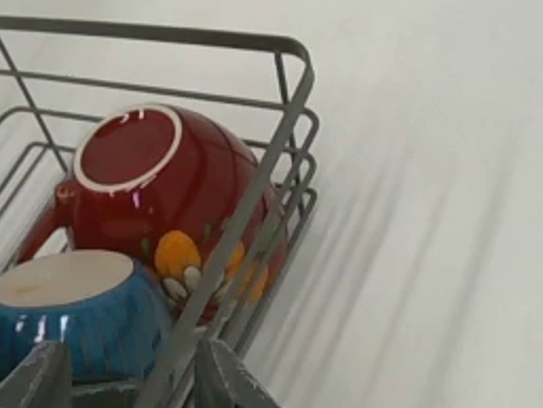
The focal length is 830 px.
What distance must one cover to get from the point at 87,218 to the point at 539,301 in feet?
0.69

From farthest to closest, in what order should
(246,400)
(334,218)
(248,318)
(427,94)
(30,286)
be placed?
1. (427,94)
2. (334,218)
3. (248,318)
4. (30,286)
5. (246,400)

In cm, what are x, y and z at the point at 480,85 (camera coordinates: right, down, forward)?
(11.6, -6.6, 49.2)

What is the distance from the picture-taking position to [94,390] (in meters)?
0.30

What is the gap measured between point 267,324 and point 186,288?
2.90 inches

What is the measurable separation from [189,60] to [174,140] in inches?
8.65

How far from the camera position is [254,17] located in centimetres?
59.0

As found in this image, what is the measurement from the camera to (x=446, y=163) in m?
0.46

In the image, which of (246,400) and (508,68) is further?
(508,68)

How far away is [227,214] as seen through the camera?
380 millimetres

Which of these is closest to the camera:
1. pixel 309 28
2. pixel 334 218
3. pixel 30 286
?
pixel 30 286

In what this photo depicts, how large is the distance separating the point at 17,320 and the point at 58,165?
0.841 feet

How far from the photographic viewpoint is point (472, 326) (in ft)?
1.31

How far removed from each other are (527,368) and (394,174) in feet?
0.44

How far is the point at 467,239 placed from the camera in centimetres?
42.9

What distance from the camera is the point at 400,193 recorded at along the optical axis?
0.46 meters

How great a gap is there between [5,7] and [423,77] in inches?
15.05

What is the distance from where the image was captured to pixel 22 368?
0.387 feet

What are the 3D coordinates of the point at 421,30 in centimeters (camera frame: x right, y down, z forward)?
(9.1, -10.6, 53.5)

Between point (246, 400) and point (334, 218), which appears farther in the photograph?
point (334, 218)

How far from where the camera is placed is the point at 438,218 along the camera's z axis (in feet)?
1.45

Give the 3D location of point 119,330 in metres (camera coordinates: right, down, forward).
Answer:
(-0.059, 0.049, 0.317)

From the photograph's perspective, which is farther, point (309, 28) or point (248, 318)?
point (309, 28)
